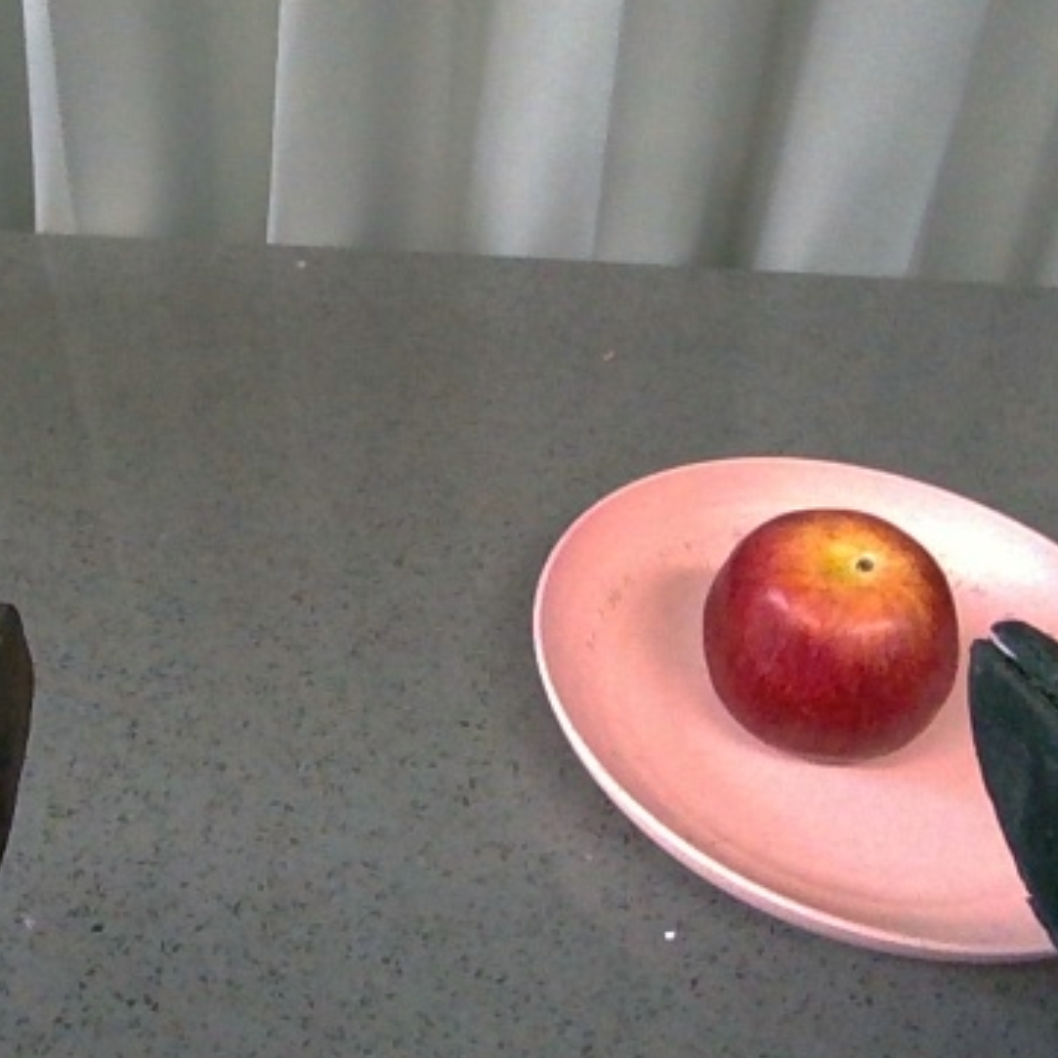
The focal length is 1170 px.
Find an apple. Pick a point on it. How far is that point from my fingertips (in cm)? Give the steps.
Where the fingertips would meet: at (484, 656), depth ≈ 10.2 cm
Apple: at (830, 611), depth ≈ 36.0 cm
Forward = object depth - fingertip depth = 36.0 - 10.2 = 25.8 cm
Right of the fingertips ≈ 12.9 cm
Down from the fingertips ≈ 4.1 cm
Straight-line distance = √(forward² + right² + down²) = √(25.8² + 12.9² + 4.1²) = 29.1 cm
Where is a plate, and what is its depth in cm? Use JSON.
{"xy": [830, 848], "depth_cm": 35.8}
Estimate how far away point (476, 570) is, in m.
0.475
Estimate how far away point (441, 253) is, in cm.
76.2
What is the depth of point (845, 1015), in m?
0.316
